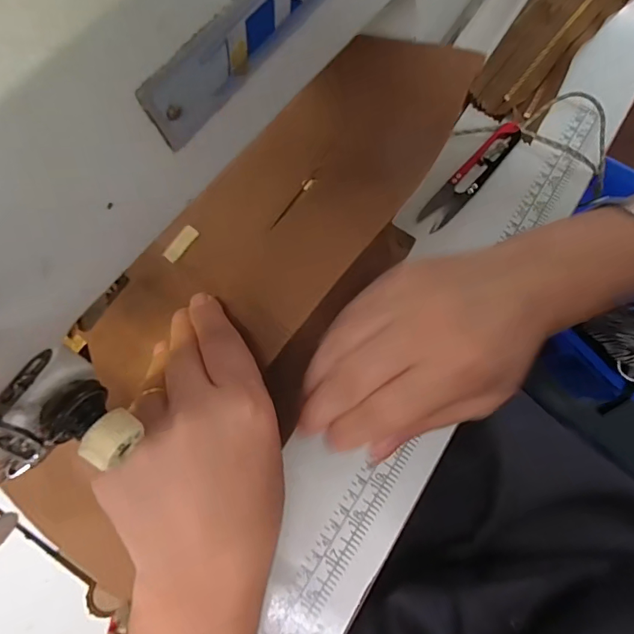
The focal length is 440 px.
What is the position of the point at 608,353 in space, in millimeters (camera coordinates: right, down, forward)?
(454, 56, 651)

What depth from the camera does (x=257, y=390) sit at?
194mm

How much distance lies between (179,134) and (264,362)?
0.118 meters

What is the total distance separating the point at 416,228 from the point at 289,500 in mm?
203

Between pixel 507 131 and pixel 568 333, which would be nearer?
pixel 507 131

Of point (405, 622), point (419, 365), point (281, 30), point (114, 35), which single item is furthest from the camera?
point (405, 622)

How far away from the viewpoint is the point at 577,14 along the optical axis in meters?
0.340

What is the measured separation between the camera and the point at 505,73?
0.330 meters

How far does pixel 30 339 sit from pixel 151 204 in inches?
2.15

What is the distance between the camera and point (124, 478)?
0.180 meters

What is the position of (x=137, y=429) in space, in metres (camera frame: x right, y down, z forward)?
(-0.067, 0.042, 0.171)

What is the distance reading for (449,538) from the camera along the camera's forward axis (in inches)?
16.57

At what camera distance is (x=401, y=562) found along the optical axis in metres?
0.415

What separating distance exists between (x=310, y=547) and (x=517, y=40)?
0.401 m

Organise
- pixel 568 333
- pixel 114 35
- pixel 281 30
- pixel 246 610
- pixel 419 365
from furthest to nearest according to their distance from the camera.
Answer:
pixel 568 333 → pixel 246 610 → pixel 419 365 → pixel 281 30 → pixel 114 35

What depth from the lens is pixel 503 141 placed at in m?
0.319

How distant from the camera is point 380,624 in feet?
1.309

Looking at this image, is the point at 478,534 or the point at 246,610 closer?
the point at 246,610

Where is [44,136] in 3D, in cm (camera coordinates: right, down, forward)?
(-6.2, -4.2, 10.4)

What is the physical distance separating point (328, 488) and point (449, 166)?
9.45 inches

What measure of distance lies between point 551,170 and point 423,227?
111 mm

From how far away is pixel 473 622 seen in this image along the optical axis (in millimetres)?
356
